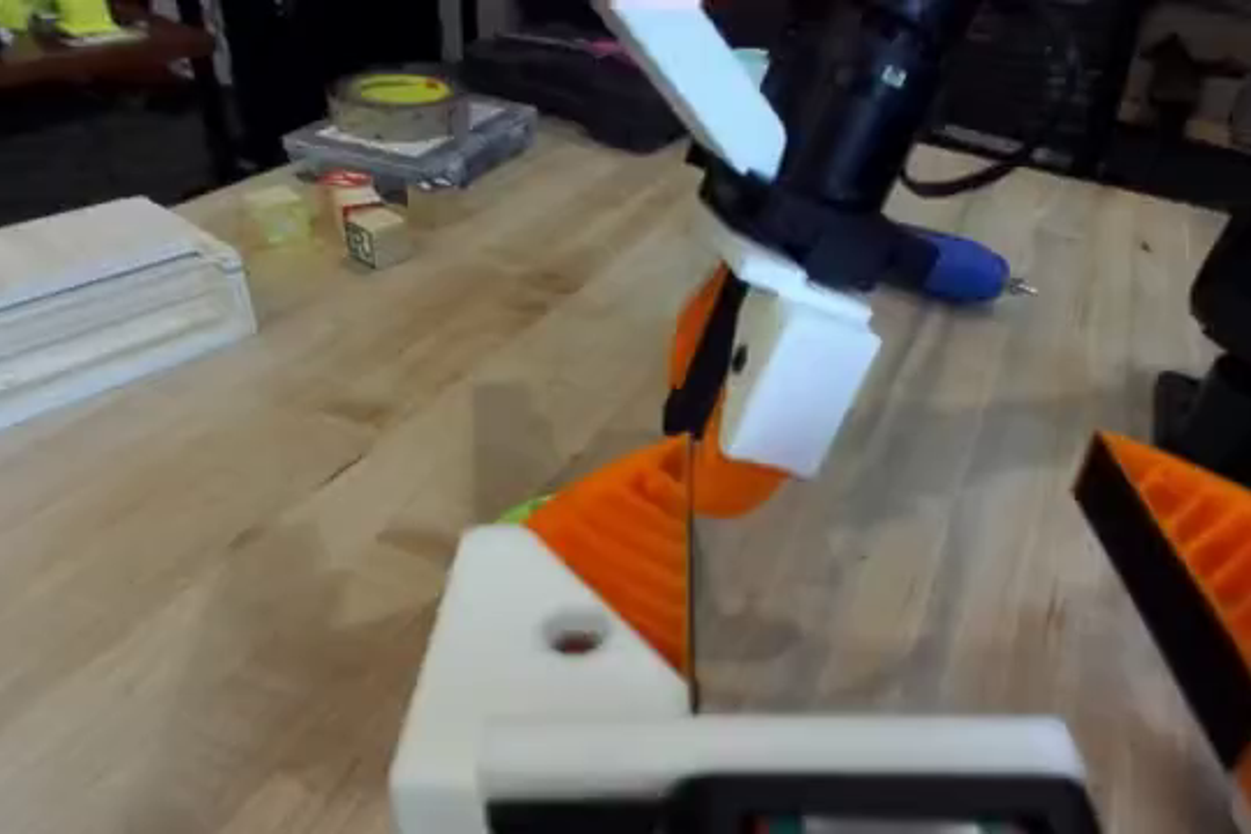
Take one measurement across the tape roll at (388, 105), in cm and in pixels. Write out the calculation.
Actual size: about 10.2 cm
Opposite edges: (330, 106), (459, 106)
Size in pixels = 459 - 330 = 129 px
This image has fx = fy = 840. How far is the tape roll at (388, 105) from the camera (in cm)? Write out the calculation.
Distance = focal length * actual size / size in pixels = 840 * 10.2 / 129 = 66.4 cm
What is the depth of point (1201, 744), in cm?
33.7
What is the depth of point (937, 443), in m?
0.484
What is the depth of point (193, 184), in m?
2.598
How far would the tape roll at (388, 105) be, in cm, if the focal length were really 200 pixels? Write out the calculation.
Distance = focal length * actual size / size in pixels = 200 * 10.2 / 129 = 15.8 cm
